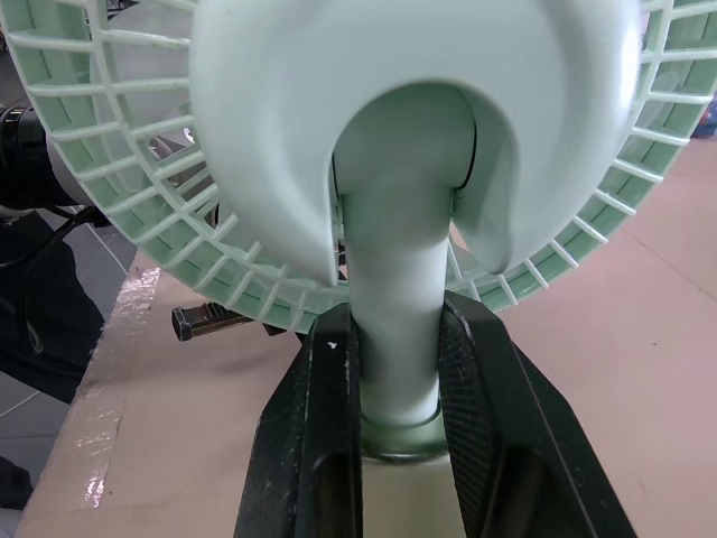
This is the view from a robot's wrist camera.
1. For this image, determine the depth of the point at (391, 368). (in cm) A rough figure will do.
Roughly 9 centimeters from the viewpoint.
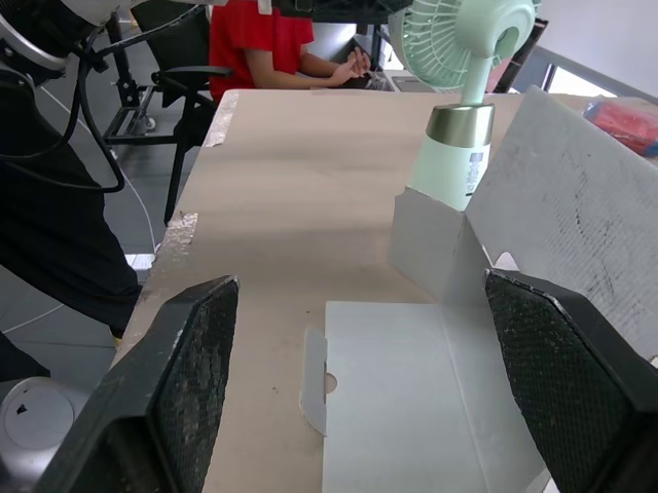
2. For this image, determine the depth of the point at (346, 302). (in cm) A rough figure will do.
Roughly 30 centimeters from the viewpoint.
